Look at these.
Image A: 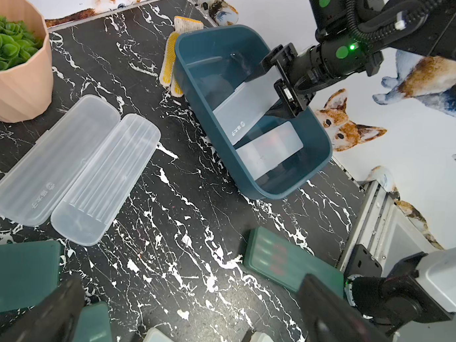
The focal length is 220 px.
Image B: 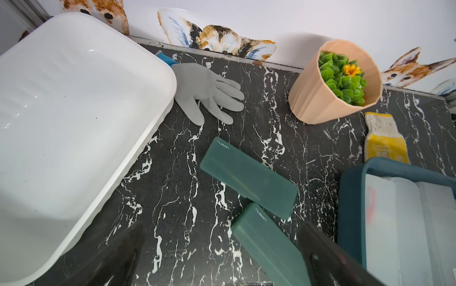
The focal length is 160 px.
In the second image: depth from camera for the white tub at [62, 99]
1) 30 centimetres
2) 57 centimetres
1
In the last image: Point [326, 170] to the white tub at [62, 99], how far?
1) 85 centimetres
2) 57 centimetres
2
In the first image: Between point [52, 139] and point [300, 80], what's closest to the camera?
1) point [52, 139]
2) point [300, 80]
1
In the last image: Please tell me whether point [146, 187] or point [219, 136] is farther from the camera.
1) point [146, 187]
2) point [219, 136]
2
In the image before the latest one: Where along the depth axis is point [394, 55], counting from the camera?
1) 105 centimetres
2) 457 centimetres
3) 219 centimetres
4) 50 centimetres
4
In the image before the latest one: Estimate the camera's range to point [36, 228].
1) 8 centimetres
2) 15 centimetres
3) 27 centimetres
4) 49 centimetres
3
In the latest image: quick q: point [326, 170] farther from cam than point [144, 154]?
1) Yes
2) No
1
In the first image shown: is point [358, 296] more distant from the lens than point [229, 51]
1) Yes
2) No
2
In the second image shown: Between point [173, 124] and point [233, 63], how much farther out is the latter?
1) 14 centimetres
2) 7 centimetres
2
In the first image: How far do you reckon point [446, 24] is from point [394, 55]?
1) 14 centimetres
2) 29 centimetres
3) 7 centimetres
2
